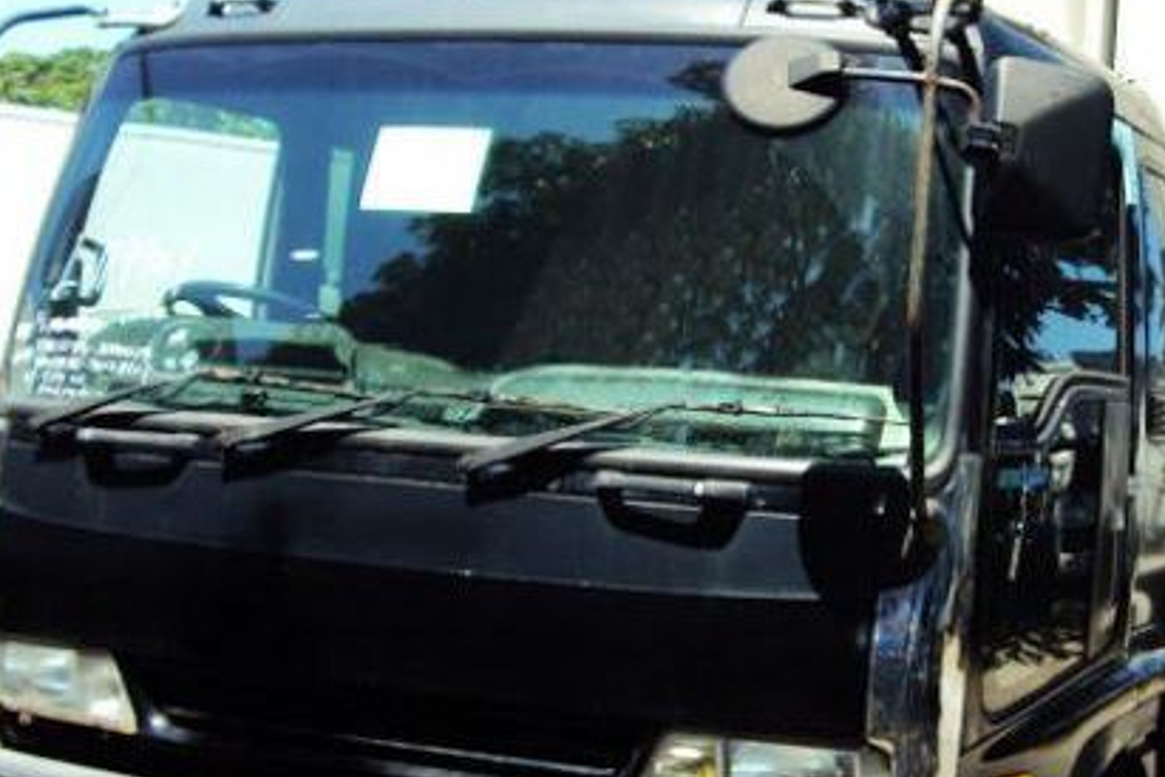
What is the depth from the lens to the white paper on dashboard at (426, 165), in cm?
403.1
